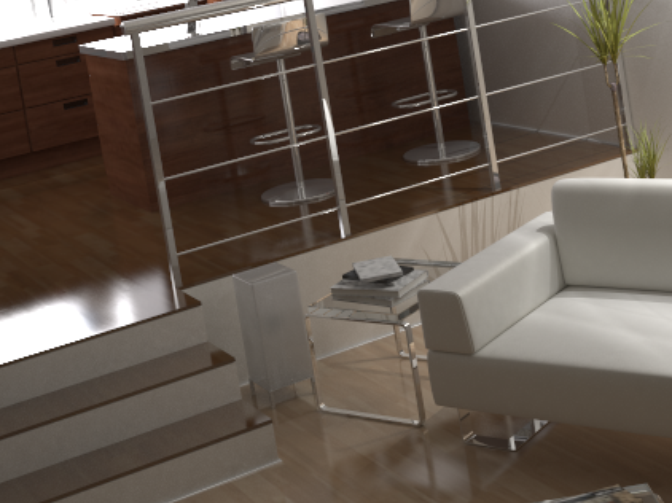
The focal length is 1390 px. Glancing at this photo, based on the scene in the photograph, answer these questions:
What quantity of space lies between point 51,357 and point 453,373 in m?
1.44

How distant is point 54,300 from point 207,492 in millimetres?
1187

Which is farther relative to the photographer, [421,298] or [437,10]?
[437,10]

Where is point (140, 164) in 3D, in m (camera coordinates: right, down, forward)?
(-0.94, -0.41, 6.76)

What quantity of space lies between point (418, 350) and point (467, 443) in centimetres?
93

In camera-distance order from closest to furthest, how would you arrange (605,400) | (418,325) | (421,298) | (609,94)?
(605,400), (421,298), (418,325), (609,94)

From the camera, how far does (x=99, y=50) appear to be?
685cm

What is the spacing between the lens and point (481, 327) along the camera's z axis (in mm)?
4616

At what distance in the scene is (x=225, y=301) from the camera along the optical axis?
5636mm

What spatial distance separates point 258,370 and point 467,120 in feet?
8.39

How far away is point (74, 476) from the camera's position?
477 centimetres

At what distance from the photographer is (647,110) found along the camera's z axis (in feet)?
20.8

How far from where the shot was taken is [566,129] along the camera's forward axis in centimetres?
693

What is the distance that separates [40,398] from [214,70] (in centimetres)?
227

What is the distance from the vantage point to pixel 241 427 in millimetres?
4933

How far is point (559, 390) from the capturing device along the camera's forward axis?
4.42 metres

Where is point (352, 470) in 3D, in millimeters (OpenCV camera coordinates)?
(53, 696, 4848)

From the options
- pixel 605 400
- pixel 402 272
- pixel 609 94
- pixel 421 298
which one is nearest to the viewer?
pixel 605 400

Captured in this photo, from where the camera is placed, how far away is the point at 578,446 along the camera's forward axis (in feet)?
15.6

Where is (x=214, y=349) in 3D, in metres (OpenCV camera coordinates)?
(-0.44, 0.34, 5.26)

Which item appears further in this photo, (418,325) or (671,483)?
(418,325)

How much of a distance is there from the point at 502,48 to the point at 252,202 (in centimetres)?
160

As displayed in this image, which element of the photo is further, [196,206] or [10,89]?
[10,89]
